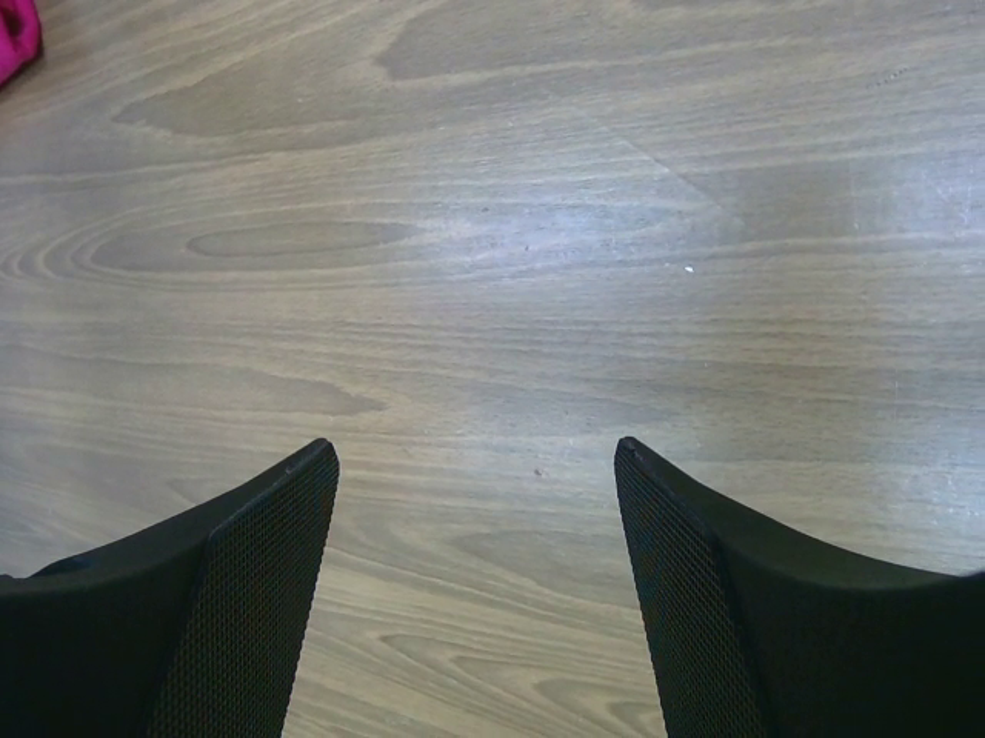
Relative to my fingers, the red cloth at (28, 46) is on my left.
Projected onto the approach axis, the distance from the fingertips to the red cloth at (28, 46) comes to 12 in.
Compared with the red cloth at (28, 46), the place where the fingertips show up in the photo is lower.
